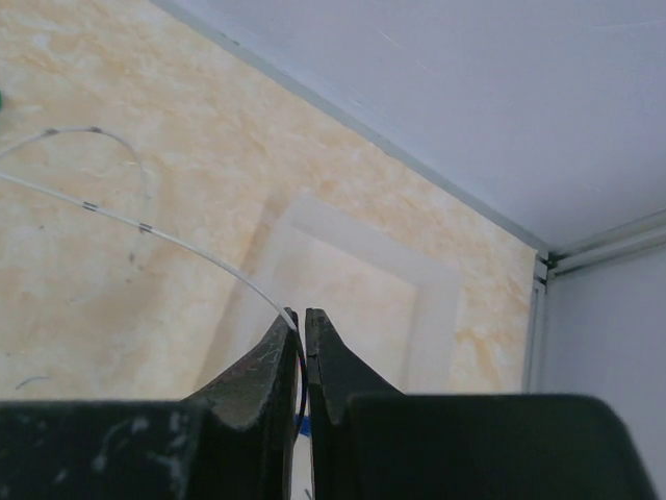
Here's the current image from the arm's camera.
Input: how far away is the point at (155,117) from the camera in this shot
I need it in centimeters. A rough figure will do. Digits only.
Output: 39
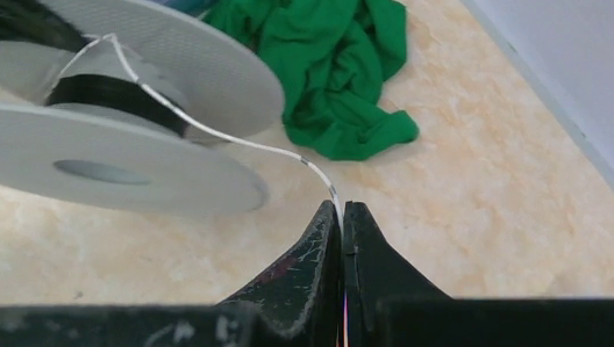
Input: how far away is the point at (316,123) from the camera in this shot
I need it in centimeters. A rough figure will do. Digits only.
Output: 53
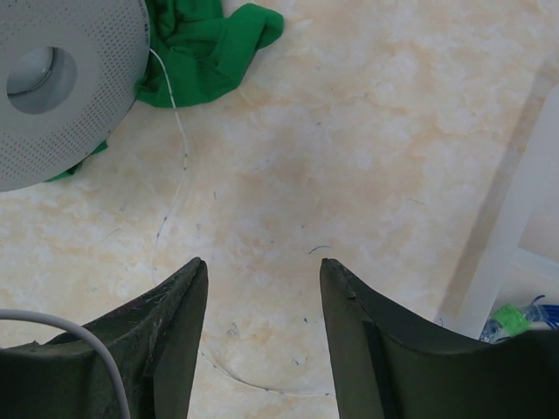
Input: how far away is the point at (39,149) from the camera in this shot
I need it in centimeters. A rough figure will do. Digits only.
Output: 30
